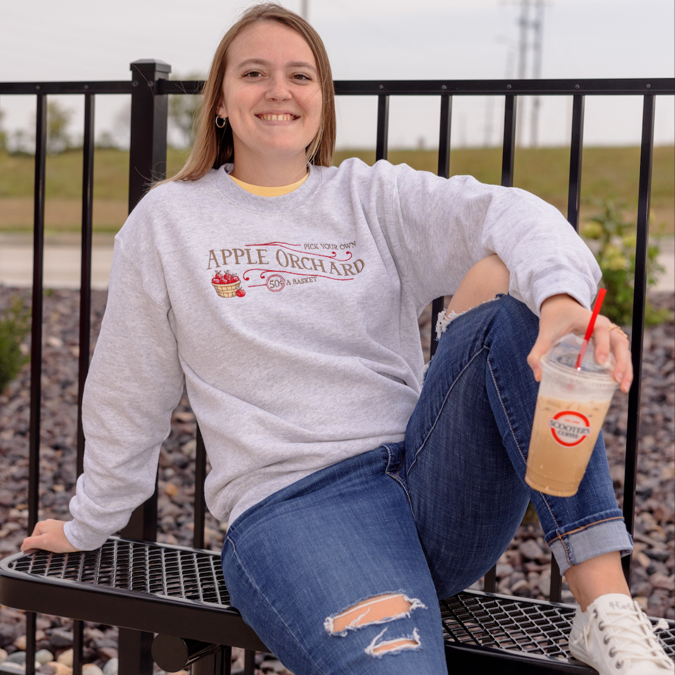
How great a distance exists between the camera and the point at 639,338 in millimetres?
1749

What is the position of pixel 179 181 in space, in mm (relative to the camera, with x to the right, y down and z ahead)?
(-353, -349, 1745)

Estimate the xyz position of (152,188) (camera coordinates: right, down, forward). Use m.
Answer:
(-0.42, -0.34, 1.78)

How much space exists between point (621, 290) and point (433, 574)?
364cm

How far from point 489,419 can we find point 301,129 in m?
0.75

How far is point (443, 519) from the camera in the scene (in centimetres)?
146

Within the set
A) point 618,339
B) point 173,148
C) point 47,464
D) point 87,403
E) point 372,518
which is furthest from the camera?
point 173,148

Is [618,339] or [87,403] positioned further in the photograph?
[87,403]

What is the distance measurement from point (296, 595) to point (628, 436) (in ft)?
2.91

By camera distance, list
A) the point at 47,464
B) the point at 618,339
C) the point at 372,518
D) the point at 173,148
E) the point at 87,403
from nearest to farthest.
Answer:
the point at 618,339
the point at 372,518
the point at 87,403
the point at 47,464
the point at 173,148

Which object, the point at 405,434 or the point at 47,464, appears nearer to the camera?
the point at 405,434

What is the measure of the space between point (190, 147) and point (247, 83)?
303 millimetres

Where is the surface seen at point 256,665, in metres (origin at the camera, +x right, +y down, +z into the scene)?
(-0.26, 1.04, 2.47)

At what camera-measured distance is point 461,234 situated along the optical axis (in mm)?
1555

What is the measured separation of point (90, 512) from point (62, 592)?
0.18 metres

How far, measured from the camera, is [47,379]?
4.84 m

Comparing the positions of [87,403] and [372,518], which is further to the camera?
[87,403]

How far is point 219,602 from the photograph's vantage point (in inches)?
59.9

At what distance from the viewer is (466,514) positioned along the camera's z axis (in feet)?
4.75

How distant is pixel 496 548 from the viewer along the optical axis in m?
1.53

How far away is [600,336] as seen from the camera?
1118 millimetres

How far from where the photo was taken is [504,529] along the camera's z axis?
4.95ft

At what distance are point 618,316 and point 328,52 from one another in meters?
3.53
